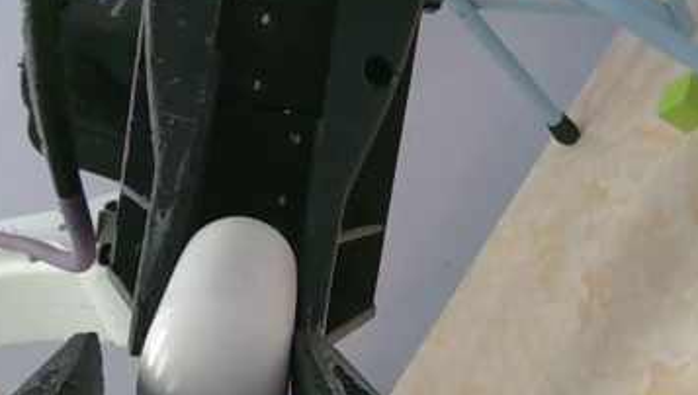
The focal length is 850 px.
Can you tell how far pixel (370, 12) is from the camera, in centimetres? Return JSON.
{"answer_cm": 20.8}
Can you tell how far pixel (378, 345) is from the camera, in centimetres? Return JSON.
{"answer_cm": 85.0}
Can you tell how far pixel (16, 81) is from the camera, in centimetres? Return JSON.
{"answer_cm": 75.0}
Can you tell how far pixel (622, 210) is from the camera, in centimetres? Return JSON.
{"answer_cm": 61.0}
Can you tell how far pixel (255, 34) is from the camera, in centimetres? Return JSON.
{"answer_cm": 22.4}
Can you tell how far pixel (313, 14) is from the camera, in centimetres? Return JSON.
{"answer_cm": 22.3}
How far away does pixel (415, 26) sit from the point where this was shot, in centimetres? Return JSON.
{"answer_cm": 21.0}
